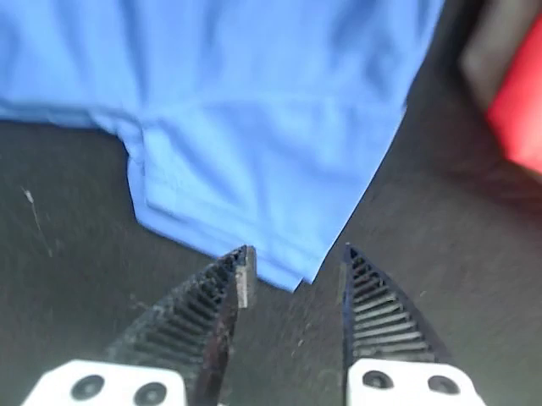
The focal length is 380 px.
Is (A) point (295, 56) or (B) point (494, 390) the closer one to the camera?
(A) point (295, 56)

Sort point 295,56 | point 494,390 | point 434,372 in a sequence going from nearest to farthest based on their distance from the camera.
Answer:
1. point 434,372
2. point 295,56
3. point 494,390

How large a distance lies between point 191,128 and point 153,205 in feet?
0.164

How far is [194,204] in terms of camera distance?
0.220m

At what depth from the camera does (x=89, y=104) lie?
0.669 feet

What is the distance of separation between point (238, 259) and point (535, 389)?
256 mm

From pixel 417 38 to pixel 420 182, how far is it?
0.076 metres

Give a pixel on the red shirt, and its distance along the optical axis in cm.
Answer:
(522,110), 17.2 cm

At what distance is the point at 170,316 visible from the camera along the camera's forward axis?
0.310ft

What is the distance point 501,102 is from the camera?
0.182 m

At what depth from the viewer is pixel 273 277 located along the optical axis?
233mm

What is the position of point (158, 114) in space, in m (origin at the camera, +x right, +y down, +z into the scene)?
(-0.058, -0.045, 0.207)

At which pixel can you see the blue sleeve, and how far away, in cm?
(271, 211), 22.1 cm

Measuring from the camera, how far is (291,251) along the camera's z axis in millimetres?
228

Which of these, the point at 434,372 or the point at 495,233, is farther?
the point at 495,233

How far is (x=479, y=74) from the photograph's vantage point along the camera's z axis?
19.1cm

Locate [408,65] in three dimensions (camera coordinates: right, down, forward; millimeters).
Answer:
(74, -69, 202)

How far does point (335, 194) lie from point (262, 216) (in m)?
0.044

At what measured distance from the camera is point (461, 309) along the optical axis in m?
0.239
